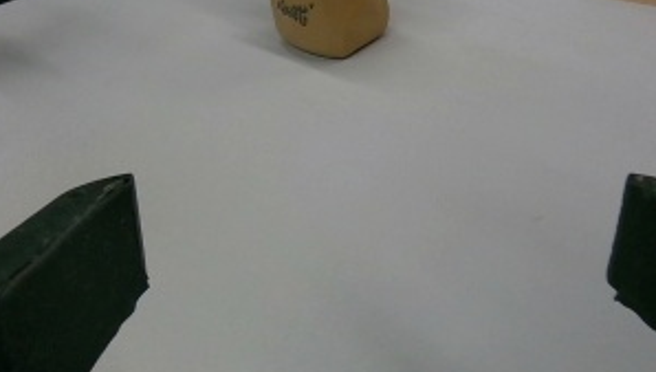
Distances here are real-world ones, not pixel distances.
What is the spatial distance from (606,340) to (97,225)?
16.1 cm

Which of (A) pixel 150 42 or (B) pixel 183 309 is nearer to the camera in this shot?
(B) pixel 183 309

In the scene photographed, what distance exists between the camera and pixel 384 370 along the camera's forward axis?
16.4 cm

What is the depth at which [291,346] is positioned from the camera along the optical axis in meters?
0.176

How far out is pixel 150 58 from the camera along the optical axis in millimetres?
366

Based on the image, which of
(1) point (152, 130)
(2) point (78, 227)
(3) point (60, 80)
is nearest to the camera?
(2) point (78, 227)

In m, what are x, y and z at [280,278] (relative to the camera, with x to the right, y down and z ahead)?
(-0.019, 0.038, 0.198)

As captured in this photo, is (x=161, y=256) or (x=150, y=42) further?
(x=150, y=42)

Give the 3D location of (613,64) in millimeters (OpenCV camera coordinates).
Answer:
(168, -71, 275)

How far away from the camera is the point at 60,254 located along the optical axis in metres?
0.066

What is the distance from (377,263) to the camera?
197 millimetres

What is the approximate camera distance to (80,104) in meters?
0.329

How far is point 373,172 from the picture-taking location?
0.237 metres

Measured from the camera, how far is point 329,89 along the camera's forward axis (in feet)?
0.981

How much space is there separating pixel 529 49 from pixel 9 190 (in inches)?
12.65

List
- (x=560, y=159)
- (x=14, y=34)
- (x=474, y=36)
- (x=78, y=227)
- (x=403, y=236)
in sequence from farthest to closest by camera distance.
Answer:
(x=14, y=34), (x=474, y=36), (x=560, y=159), (x=403, y=236), (x=78, y=227)

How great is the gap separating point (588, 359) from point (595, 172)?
9.4 cm

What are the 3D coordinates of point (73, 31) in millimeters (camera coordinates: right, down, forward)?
(-232, -141, 428)

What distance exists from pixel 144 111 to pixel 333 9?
0.139 m

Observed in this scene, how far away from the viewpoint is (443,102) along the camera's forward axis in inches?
10.70

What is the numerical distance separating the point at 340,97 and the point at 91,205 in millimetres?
227

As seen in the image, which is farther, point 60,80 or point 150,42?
point 150,42
